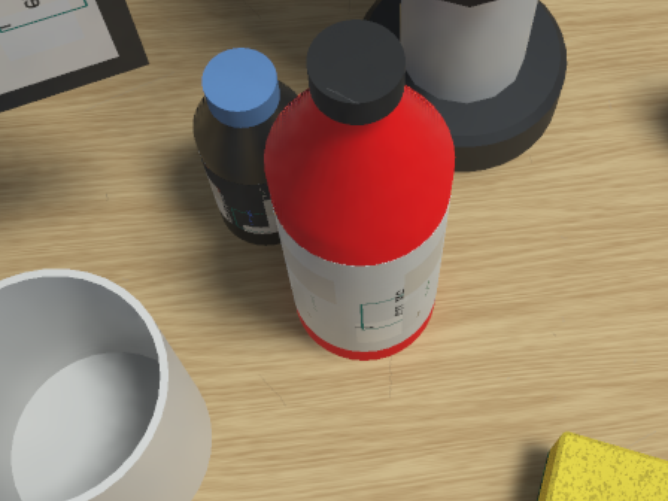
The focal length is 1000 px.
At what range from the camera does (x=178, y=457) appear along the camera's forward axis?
40.5 centimetres

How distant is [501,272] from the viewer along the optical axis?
1.608 feet

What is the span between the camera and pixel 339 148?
0.321 meters

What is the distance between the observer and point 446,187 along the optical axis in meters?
0.350

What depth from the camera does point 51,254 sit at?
504 millimetres

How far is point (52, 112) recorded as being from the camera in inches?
21.08

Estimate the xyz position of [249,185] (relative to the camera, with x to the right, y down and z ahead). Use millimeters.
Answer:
(-36, -28, 439)

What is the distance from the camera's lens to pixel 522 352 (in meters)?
0.474

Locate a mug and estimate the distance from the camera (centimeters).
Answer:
(57, 421), 46.8 centimeters

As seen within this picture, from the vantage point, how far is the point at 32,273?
1.276ft

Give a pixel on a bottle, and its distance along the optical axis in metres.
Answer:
(240, 139), 0.417 metres

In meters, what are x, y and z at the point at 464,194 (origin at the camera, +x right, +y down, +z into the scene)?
(0.067, -0.029, 0.507)
